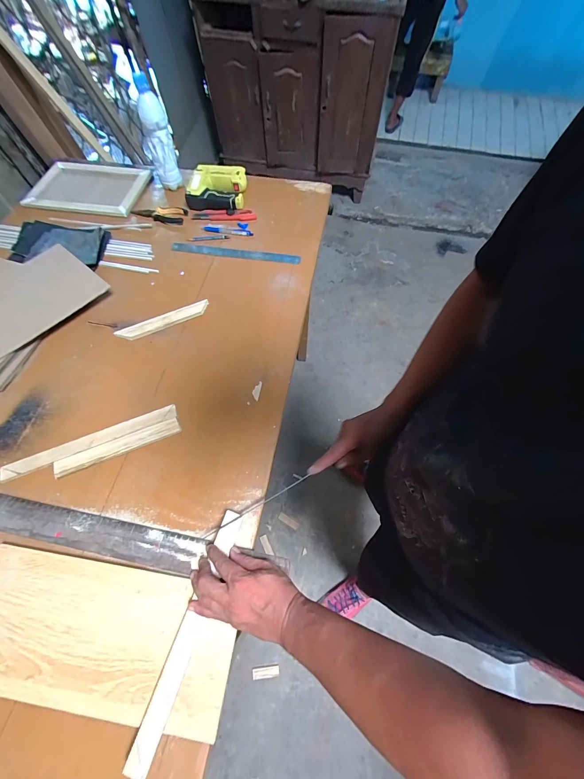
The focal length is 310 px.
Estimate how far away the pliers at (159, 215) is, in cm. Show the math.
Opposite edges: (131, 211), (186, 216)
Real span across the line of sight ~ 14.7 cm
Span in the image = sqrt((186 - 131)**2 + (216 - 211)**2) = 55 px
Distance = focal length * real span / span in the image = 310 * 14.7 / 55 = 82.9 cm
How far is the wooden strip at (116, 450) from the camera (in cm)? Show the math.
Opposite edges: (52, 471), (179, 424)
Real span across the line of sight ~ 23.5 cm
Span in the image = sqrt((179 - 52)**2 + (471 - 424)**2) = 135 px
Distance = focal length * real span / span in the image = 310 * 23.5 / 135 = 54.0 cm
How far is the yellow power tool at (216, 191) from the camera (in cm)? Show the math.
Opposite edges: (186, 187), (247, 187)
Real span across the line of sight ~ 16.6 cm
Span in the image = 247 - 186 = 61 px
Distance = focal length * real span / span in the image = 310 * 16.6 / 61 = 84.4 cm
